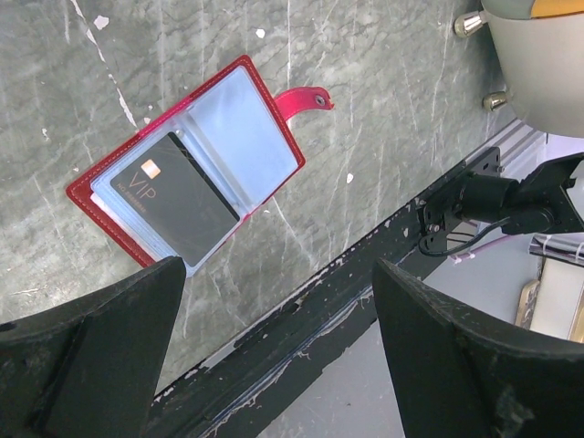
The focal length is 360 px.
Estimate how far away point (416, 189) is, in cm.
44.2
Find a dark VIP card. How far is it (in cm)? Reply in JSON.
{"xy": [165, 184], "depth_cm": 24.3}
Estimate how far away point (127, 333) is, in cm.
10.0
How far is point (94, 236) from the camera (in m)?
0.233
